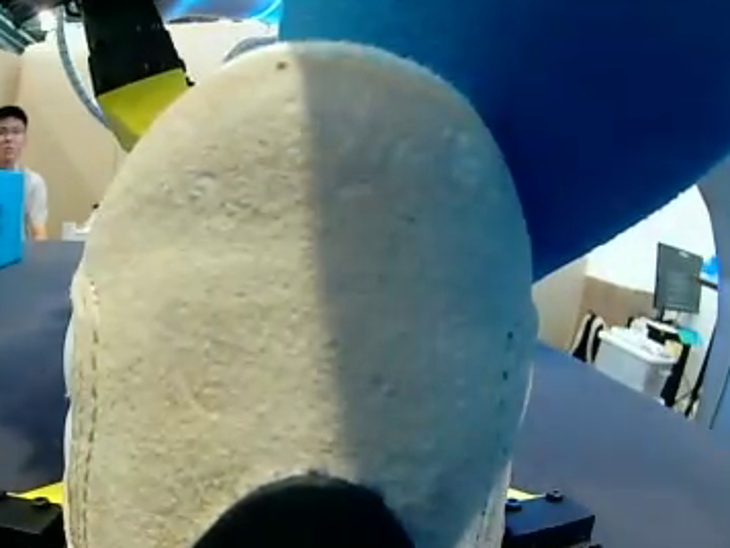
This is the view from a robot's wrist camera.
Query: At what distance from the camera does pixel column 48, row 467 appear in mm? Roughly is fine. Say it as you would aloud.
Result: One hundred twenty-two millimetres
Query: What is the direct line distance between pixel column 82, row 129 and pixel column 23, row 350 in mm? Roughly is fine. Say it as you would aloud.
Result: Two thousand three hundred sixty-eight millimetres
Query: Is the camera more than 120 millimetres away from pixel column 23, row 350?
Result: Yes
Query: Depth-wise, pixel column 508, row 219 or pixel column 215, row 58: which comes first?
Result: Pixel column 508, row 219
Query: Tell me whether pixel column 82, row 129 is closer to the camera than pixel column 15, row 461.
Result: No
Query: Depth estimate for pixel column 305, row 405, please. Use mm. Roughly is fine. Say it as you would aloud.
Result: Forty-seven millimetres
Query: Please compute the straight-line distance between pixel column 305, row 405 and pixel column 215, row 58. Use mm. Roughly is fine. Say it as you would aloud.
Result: Two thousand four hundred thirty-eight millimetres
